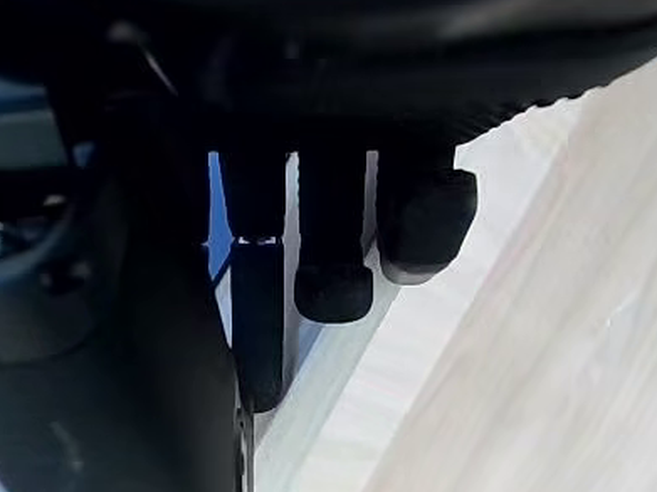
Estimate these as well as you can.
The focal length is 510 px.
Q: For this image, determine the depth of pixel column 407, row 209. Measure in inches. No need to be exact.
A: Approximately 4 in.
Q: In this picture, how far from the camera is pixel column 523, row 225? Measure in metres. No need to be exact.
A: Roughly 0.50 m from the viewpoint.
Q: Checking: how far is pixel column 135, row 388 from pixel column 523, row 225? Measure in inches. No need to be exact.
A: About 19 in apart.
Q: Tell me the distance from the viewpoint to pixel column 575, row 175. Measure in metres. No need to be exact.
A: 0.48 m or so.
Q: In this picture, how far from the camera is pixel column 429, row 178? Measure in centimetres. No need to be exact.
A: Roughly 10 cm from the viewpoint.
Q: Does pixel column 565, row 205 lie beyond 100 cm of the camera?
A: No
